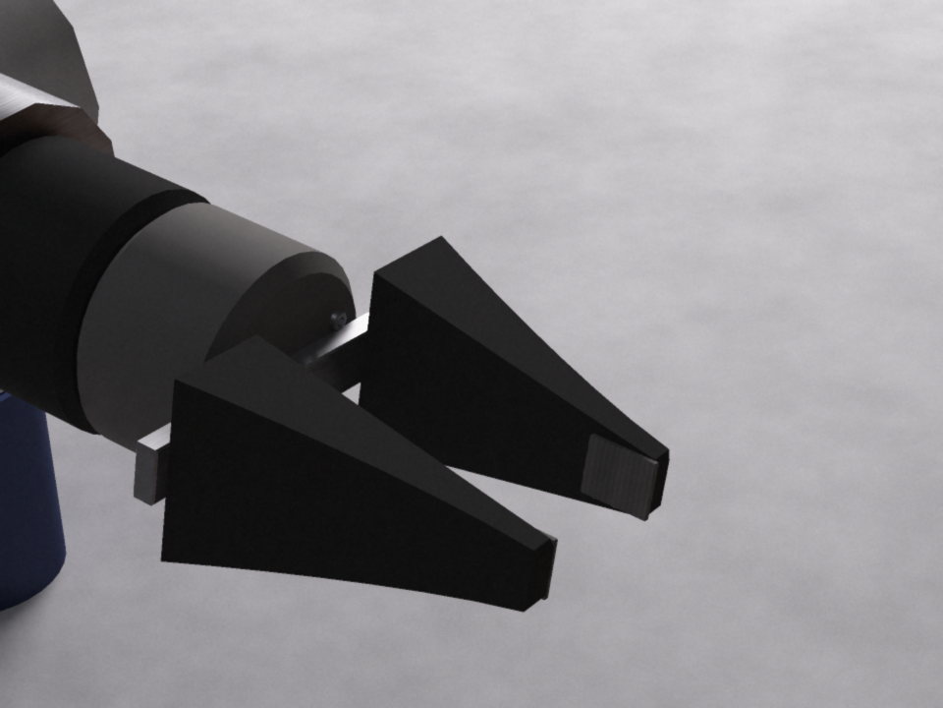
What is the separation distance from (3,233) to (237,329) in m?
0.065

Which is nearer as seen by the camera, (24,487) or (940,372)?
(24,487)

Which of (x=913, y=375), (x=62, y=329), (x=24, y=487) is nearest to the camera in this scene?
(x=62, y=329)

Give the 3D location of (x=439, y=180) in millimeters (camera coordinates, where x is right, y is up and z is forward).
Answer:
(-15, 81, 1122)

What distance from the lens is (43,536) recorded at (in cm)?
84.6

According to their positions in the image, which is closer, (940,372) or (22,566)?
(22,566)

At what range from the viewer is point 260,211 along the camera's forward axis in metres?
1.101

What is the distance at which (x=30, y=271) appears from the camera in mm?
545

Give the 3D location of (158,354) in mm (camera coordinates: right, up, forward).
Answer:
(-69, 0, 528)

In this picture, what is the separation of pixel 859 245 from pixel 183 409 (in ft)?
1.972

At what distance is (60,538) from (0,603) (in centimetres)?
3.4

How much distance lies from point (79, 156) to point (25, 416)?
0.888ft

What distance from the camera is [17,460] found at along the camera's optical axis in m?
0.823

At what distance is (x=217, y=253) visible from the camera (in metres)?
0.536

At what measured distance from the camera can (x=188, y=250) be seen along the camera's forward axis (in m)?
0.537

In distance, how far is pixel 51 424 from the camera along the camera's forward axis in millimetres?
949

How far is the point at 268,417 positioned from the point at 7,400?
33.4 cm

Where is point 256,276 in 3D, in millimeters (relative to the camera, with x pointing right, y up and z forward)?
(-47, 17, 529)

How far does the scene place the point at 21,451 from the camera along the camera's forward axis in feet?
2.700

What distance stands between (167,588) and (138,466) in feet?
1.151

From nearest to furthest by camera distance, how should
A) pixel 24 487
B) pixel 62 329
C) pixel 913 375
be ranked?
1. pixel 62 329
2. pixel 24 487
3. pixel 913 375

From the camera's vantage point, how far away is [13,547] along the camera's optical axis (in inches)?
32.86

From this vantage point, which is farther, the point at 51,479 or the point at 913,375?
the point at 913,375
